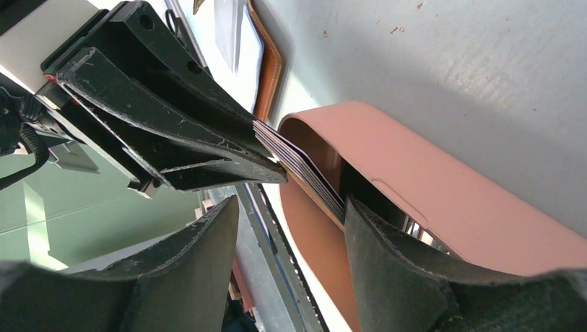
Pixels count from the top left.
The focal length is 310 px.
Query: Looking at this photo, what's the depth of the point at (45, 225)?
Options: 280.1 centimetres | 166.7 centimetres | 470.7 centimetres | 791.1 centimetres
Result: 166.7 centimetres
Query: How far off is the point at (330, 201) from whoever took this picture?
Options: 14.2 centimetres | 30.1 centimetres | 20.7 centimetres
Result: 14.2 centimetres
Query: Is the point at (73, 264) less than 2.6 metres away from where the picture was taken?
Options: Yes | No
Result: Yes
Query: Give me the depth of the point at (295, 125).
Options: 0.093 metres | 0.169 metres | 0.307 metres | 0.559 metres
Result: 0.169 metres
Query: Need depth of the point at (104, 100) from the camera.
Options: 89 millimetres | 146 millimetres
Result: 146 millimetres
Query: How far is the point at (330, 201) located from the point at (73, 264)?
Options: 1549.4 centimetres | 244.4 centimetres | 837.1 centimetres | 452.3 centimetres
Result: 244.4 centimetres
